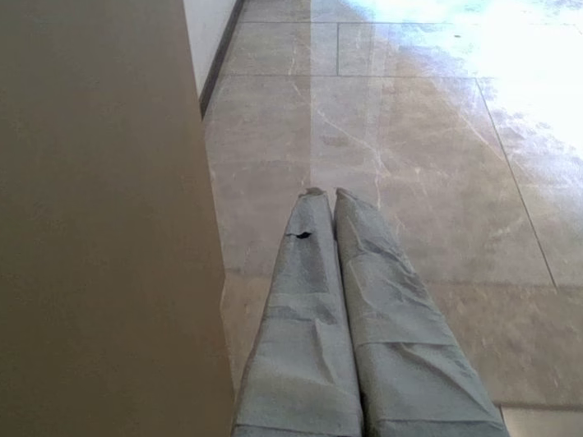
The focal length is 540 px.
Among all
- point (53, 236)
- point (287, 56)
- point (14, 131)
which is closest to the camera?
point (14, 131)

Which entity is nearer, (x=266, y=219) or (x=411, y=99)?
(x=266, y=219)

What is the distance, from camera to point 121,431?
0.354 m

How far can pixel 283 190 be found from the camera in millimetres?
1204

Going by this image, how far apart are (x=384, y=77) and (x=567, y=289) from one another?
863 millimetres

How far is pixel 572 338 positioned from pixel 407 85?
90.2cm

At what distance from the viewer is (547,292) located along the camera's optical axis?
0.967 metres

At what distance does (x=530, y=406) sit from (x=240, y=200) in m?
0.686

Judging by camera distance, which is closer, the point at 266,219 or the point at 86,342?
the point at 86,342

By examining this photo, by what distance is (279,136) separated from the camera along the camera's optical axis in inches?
53.95

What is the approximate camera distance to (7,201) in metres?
0.220

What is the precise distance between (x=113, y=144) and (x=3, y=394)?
6.50 inches

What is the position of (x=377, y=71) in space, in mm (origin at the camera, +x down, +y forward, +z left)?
(-442, 1631, -256)

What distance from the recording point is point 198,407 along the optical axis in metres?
0.577

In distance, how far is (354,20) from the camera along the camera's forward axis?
1935 millimetres

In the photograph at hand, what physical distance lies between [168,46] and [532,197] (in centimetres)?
96.2

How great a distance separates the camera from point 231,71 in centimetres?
165.1

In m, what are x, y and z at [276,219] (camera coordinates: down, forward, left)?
(0.003, 1.130, 0.032)

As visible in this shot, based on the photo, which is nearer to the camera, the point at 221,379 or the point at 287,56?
the point at 221,379

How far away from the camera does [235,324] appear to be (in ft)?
3.015

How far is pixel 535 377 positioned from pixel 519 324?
106 mm

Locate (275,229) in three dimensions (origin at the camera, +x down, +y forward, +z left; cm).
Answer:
(2.4, 110.7, 3.4)

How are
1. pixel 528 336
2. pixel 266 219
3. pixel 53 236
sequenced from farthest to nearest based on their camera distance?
pixel 266 219
pixel 528 336
pixel 53 236
